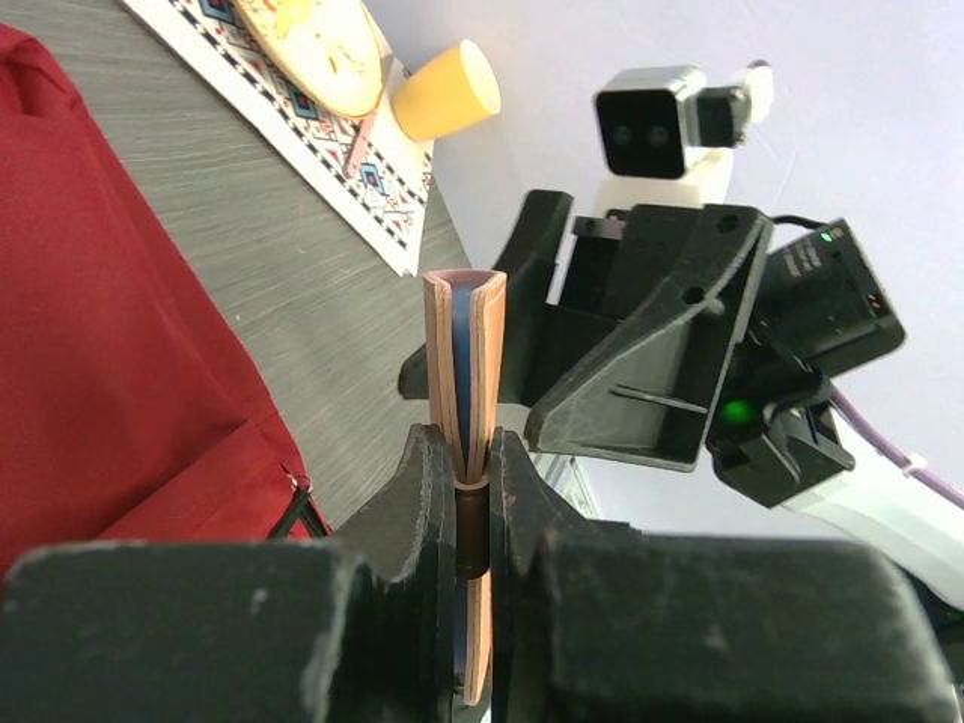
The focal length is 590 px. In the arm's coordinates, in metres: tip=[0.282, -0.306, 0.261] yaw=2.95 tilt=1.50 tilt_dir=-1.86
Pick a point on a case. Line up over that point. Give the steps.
Case: pixel (463, 362)
Going straight down, the gripper lands at: (153, 528)
Gap right in the picture ~ -0.028 m, ignoring height (the point only appears right of the landing spot because of the viewpoint)
Gap up in the picture ~ 0.001 m
Picture right, in the arm's axes = (cos(yaw), sin(yaw)) = (cos(2.95), sin(2.95)) = (-0.982, 0.190)
Picture up, in the arm's axes = (-sin(yaw), cos(yaw)) = (-0.190, -0.982)
Move = gap right * picture right + gap up * picture up = -0.028 * (-0.982, 0.190) + 0.001 * (-0.190, -0.982) = (0.027, -0.006) m
Target = tip + move = (0.282, -0.306) + (0.027, -0.006) = (0.309, -0.312) m
Length of the move = sqrt(0.027**2 + (-0.006)**2) = 0.028 m
Lined up already (within 0.02 m)? 0.028 >= 0.02, so no
